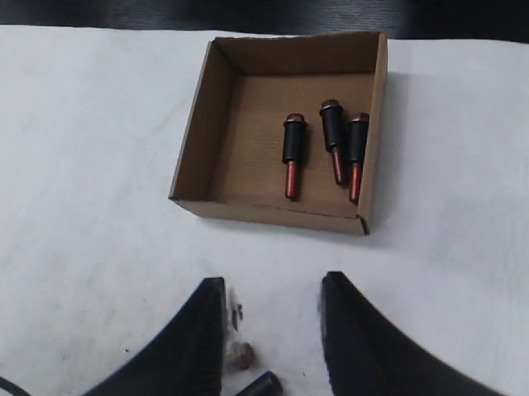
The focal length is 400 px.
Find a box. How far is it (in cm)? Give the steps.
Pixel: (202, 124)
Endpoints: (268, 222), (289, 37)
Apparent size = √((289 − 268)² + (222 − 37)²) = 186 px
True size ≈ 15.5 cm
Depth = focal length × true size ÷ apparent size = 400 × 15.5 ÷ 186 = 33.3 cm
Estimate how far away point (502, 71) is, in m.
0.33
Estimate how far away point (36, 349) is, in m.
0.36
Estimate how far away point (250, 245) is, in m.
0.34
